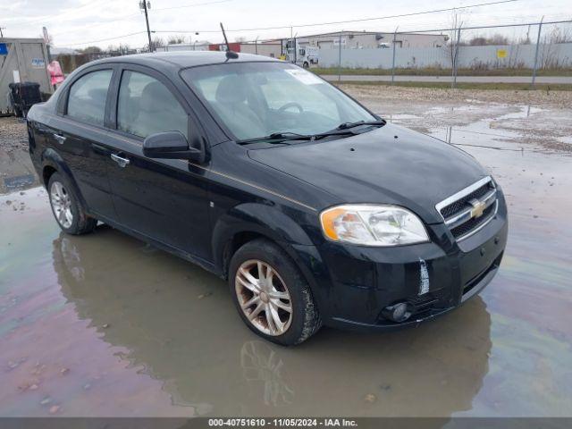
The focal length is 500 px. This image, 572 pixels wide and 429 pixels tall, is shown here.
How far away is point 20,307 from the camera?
3.81m

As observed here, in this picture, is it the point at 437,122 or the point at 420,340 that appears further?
the point at 437,122

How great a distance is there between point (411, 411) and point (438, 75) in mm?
31265

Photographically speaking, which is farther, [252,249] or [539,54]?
[539,54]

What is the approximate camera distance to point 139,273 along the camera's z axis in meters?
4.34

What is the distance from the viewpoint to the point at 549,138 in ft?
30.1

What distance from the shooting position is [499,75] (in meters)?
27.9

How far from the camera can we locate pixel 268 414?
266 centimetres

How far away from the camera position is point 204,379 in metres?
2.95

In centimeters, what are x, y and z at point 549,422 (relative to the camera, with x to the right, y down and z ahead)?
(132, 104, 252)

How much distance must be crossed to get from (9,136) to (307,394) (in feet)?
36.7

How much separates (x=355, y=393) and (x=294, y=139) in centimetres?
168

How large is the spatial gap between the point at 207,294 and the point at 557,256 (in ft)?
9.74

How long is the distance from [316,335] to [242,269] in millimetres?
664

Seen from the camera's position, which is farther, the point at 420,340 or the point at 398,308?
the point at 420,340

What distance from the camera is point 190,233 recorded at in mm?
3602

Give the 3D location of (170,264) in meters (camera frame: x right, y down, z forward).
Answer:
(-1.03, 0.45, 4.47)

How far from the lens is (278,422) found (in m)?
2.61

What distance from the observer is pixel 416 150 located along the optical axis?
349cm

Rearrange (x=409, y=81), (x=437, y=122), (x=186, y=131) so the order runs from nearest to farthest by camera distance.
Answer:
(x=186, y=131), (x=437, y=122), (x=409, y=81)

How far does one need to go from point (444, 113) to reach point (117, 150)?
11.1 metres

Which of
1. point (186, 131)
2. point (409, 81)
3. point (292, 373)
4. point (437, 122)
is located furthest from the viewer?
point (409, 81)

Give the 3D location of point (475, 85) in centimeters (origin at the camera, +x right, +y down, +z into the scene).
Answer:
(838, -570, 2228)
